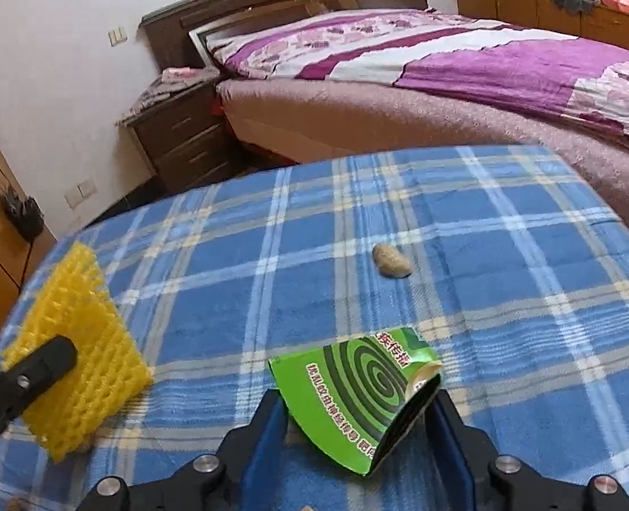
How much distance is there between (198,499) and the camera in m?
0.06

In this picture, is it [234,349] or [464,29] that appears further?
[464,29]

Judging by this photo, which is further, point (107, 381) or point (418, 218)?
point (418, 218)

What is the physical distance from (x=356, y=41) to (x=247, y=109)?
0.61m

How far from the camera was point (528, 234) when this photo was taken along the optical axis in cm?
17.6

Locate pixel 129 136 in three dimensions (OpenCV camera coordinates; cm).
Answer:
(-97.2, -65.3, 156.9)

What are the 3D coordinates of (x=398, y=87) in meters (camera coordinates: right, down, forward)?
(0.189, -0.418, 0.765)

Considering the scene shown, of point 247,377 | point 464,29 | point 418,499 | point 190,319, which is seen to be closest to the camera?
point 418,499

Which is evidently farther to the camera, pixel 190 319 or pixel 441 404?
pixel 190 319

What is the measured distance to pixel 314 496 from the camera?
10.4 cm

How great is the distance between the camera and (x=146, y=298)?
0.22 meters

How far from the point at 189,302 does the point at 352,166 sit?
0.535 feet

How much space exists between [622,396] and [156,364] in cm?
22.9

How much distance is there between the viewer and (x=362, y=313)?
6.43 inches

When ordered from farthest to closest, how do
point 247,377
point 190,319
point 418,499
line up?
point 190,319, point 247,377, point 418,499

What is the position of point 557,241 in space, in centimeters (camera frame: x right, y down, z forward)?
(13.9, -1.3, 16.6)

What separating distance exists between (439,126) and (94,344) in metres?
0.68

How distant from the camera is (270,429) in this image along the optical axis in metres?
0.10

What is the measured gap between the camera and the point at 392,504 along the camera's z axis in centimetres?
9.5

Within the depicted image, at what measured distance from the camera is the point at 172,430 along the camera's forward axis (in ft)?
0.45

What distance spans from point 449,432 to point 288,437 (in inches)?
2.67

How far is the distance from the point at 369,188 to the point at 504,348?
0.500 ft

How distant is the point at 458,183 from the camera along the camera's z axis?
0.750 feet
